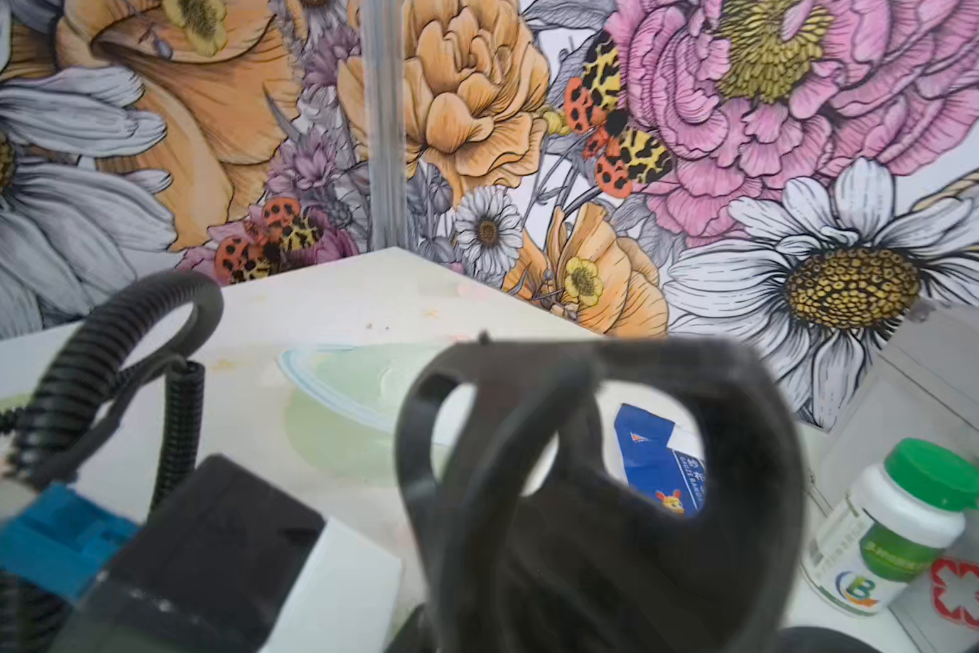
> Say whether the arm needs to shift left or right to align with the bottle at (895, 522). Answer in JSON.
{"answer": "right"}
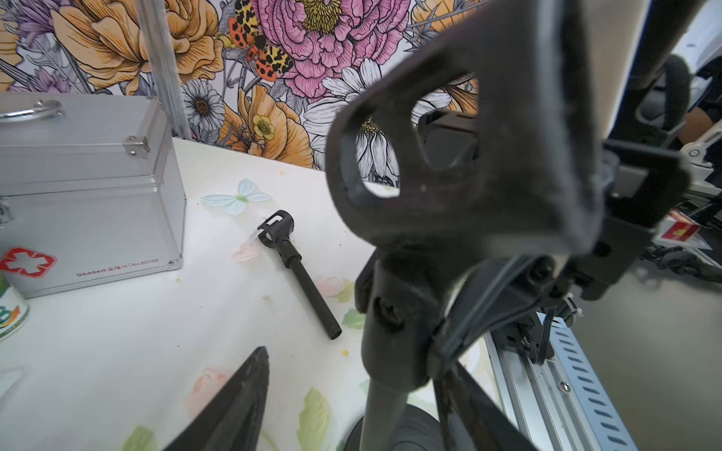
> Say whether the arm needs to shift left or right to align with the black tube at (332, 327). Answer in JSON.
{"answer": "left"}
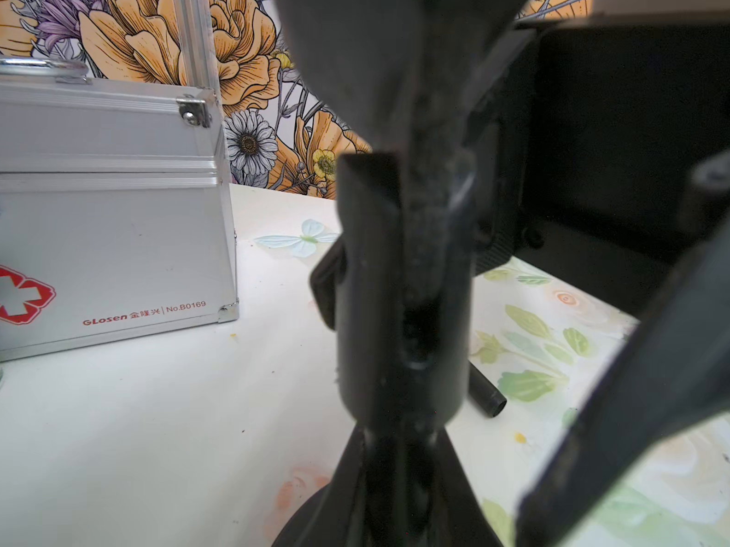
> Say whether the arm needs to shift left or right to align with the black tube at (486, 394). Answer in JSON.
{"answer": "right"}
